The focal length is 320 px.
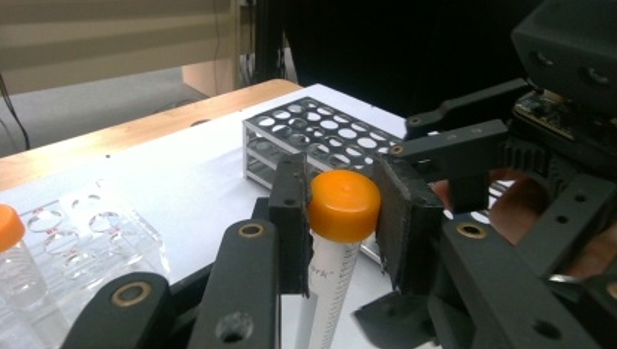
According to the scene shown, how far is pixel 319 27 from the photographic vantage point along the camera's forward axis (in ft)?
4.429

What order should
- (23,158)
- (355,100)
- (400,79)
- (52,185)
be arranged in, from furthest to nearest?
(400,79) > (355,100) > (23,158) > (52,185)

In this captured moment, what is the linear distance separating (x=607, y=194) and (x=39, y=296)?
23.9 cm

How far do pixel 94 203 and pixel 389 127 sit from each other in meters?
0.408

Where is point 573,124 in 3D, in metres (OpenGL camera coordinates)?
(0.098, 0.018, -0.119)

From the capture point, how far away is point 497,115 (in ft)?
0.491

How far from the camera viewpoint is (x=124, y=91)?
79.85 inches

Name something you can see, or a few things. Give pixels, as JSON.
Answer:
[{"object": "clear graduated plastic tube", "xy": [336, 243]}]

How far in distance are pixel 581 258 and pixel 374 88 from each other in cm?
124.7

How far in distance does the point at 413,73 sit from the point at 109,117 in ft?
5.208

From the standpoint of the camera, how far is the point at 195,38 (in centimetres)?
155.3

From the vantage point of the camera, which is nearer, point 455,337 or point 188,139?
point 455,337

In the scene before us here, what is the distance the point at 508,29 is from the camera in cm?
89.1

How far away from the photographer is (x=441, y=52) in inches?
41.07

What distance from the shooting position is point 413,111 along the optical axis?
1.197m

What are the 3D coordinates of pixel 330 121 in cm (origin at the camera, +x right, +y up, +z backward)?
(2.3, 5.6, -34.1)

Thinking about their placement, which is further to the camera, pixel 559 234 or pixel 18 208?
pixel 18 208

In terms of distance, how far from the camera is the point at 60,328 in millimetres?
170
